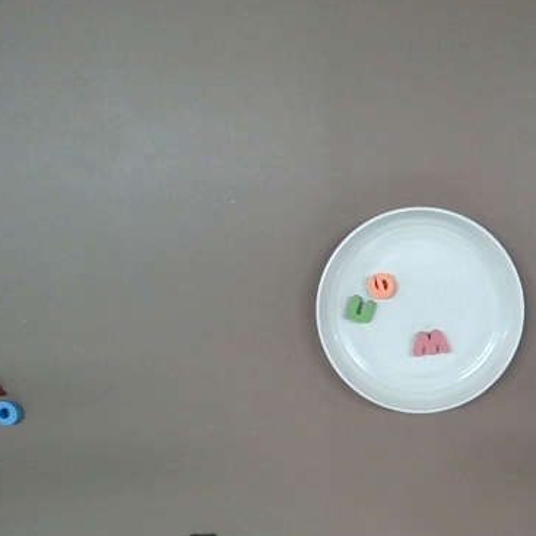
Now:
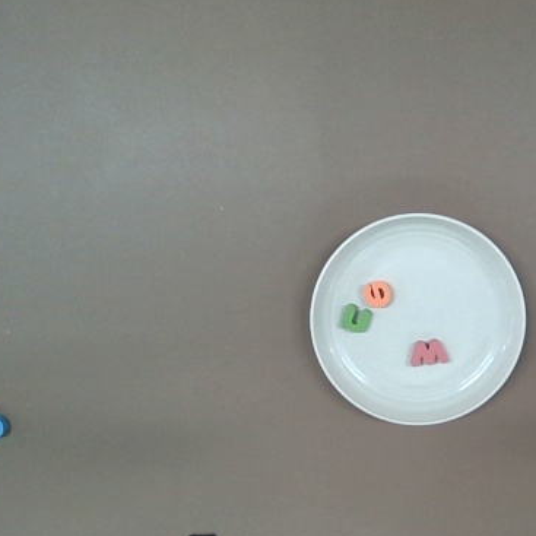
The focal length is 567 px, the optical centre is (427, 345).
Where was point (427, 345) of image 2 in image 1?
[428, 335]
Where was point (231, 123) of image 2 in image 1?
[242, 121]
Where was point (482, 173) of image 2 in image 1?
[483, 169]
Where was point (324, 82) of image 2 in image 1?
[332, 82]
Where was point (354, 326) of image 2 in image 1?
[358, 316]
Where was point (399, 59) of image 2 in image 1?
[403, 61]
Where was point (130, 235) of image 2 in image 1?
[144, 228]
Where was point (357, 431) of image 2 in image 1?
[360, 420]
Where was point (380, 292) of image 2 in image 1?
[384, 284]
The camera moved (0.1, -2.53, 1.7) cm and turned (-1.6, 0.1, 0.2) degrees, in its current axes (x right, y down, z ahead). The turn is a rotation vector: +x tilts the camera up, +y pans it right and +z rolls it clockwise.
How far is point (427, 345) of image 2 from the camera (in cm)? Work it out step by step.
Same point in image 1: (428, 335)
Lens distortion: small
Without the rotation = (428, 335) rotated by (1.6, -0.1, -0.2) degrees = (427, 319)
Parallax in y = 319 - 345 = -26 px
Pixels from centre = 319 - 345 = -26 px
Depth = (focal length * move down - pixels from centre * move ahead) / parallax = (567 * (-2.53) - (-26) * 1.7) / (-26) = (-1434.51 - (-44.2)) / (-26) = -1390.31 / (-26) = 53.5 cm
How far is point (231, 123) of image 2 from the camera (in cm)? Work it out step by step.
Same point in image 1: (242, 121)
Lens distortion: small
Without the rotation = (242, 121) rotated by (1.6, -0.1, -0.2) degrees = (238, 103)
Parallax in y = 103 - 123 = -20 px
Pixels from centre = 103 - 345 = -242 px
Depth = (focal length * move down - pixels from centre * move ahead) / parallax = (567 * (-2.53) - (-242) * 1.7) / (-20) = (-1434.51 - (-411.4)) / (-20) = -1023.11 / (-20) = 51.2 cm
